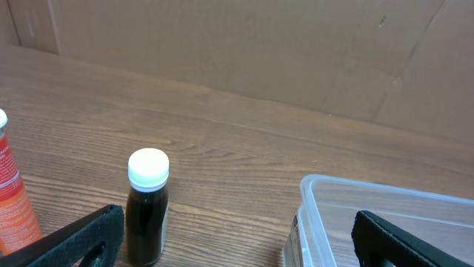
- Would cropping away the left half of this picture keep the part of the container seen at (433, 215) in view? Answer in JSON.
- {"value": "yes"}
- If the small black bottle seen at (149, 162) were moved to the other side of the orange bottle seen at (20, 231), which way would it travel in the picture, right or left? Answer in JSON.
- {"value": "left"}
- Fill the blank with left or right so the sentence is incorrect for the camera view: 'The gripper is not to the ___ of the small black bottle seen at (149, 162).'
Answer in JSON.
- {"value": "right"}
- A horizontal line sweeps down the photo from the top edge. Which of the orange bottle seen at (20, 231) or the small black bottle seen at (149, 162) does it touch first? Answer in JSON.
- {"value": "the small black bottle"}
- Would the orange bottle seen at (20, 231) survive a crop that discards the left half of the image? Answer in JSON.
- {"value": "no"}
